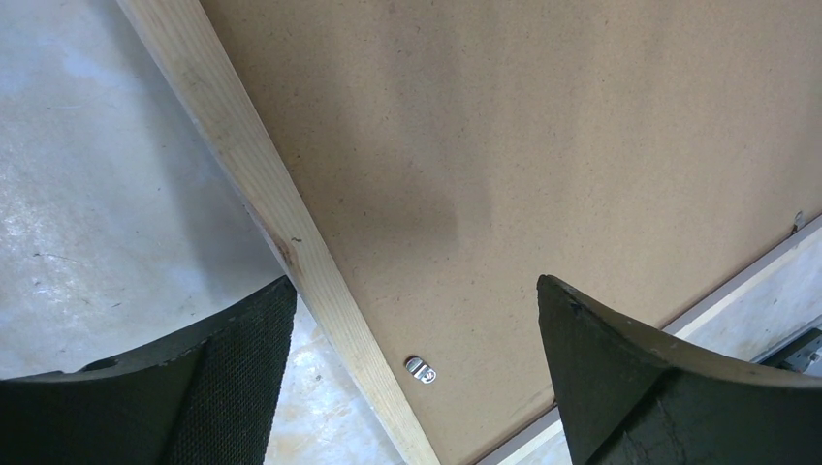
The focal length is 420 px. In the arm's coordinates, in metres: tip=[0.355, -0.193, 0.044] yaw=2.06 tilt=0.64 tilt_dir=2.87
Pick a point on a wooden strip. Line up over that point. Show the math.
Wooden strip: pixel (170, 21)
Going straight down, the gripper lands at: (392, 260)
Offset right in the image ≈ -0.062 m
Offset up in the image ≈ 0.084 m
Image right, in the arm's axes = (cos(yaw), sin(yaw)) = (cos(2.06), sin(2.06)) = (-0.470, 0.883)
Image up, in the arm's axes = (-sin(yaw), cos(yaw)) = (-0.883, -0.470)
Move = offset right * image right + offset up * image up = -0.062 * (-0.470, 0.883) + 0.084 * (-0.883, -0.470) = (-0.045, -0.094) m
Goal = tip + move = (0.355, -0.193) + (-0.045, -0.094) = (0.310, -0.287) m
Length of the move = sqrt((-0.045)^2 + (-0.094)^2) = 0.104 m
Lined up to begin with (within 0.02 m)? 0.104 >= 0.02, so no
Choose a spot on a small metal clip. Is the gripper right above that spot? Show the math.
Small metal clip: pixel (418, 367)
Going straight down, the gripper lands at: (392, 260)
Offset right in the image ≈ 0.014 m
Offset up in the image ≈ -0.064 m
Image right, in the arm's axes = (cos(yaw), sin(yaw)) = (cos(2.06), sin(2.06)) = (-0.470, 0.883)
Image up, in the arm's axes = (-sin(yaw), cos(yaw)) = (-0.883, -0.470)
Move = offset right * image right + offset up * image up = 0.014 * (-0.470, 0.883) + (-0.064) * (-0.883, -0.470) = (0.050, 0.042) m
Goal = tip + move = (0.355, -0.193) + (0.050, 0.042) = (0.405, -0.151) m
Length of the move = sqrt(0.050^2 + 0.042^2) = 0.065 m
Lined up (within 0.02 m)? 0.065 >= 0.02, so no
